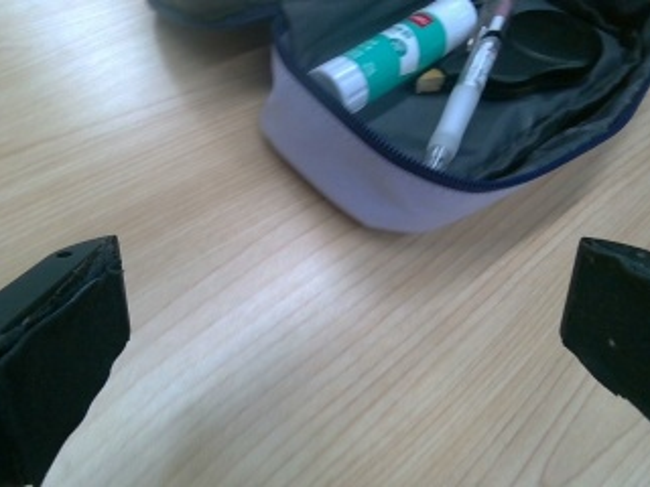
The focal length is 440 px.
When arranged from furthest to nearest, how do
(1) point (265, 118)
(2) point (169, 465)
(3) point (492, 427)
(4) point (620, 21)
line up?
(4) point (620, 21) → (1) point (265, 118) → (3) point (492, 427) → (2) point (169, 465)

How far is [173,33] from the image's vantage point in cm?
22.8

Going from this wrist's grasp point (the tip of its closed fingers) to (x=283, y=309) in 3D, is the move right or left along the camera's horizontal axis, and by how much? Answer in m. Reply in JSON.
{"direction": "left", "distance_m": 0.019}

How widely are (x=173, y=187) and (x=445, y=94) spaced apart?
0.449 feet

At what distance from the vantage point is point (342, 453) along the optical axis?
5.54 inches

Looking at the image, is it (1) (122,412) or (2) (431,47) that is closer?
(1) (122,412)

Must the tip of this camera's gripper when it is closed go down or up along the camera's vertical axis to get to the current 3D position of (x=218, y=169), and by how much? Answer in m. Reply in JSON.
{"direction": "up", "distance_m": 0.034}

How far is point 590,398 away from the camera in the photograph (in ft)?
0.53

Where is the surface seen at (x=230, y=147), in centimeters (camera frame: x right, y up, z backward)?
(-4.3, 4.3, -19.5)

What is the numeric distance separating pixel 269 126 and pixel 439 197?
3.08 inches

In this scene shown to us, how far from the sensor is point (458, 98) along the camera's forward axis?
0.655 ft

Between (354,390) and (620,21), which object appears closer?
(354,390)

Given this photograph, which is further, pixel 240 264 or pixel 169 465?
pixel 240 264

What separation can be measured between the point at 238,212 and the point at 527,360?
12.4 centimetres

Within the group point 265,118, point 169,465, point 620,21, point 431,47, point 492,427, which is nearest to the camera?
point 169,465

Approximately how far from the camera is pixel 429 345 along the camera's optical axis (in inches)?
6.42

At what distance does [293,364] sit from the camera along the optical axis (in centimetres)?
15.2

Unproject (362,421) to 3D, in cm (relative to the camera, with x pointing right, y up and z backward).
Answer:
(1.2, -5.9, -14.7)

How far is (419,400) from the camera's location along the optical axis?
15.3cm

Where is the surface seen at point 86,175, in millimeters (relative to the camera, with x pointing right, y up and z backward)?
(-99, 28, -177)

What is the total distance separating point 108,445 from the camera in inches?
5.17

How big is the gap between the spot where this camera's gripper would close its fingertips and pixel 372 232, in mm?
74

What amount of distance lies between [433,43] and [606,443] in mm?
176

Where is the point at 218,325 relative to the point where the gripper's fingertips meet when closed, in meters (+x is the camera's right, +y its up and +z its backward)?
(-0.041, -0.027, -0.043)

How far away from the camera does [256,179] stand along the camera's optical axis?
188 mm

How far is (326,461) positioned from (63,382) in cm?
9.7

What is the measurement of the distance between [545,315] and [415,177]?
81mm
